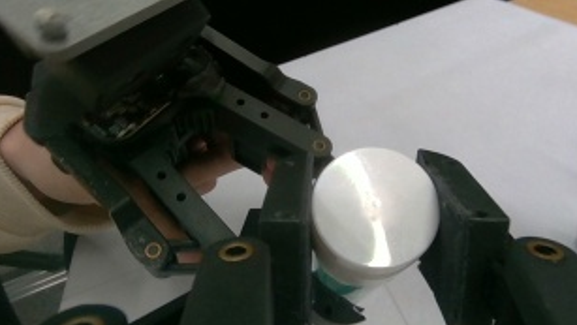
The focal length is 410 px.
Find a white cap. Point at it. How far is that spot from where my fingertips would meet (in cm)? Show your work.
Where the fingertips would meet: at (360, 186), depth ~ 11.2 cm
White cap: at (374, 196), depth ~ 8.7 cm
Ahead = object depth - fingertip depth = 8.7 - 11.2 = -2.5 cm
Right of the fingertips ~ 0.1 cm
Down from the fingertips ~ 0.1 cm
Distance = sqrt(ahead**2 + right**2 + down**2) = sqrt((-2.5)**2 + 0.1**2 + 0.1**2) = 2.5 cm
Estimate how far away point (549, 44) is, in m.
0.395
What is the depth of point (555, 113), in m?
0.311
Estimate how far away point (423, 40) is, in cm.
45.9
